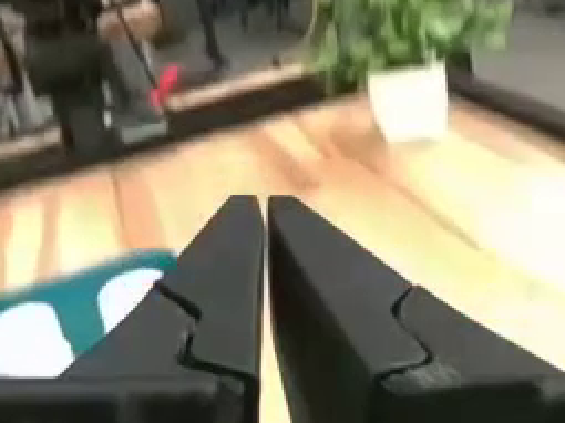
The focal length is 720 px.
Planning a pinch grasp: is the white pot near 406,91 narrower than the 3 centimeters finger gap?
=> no
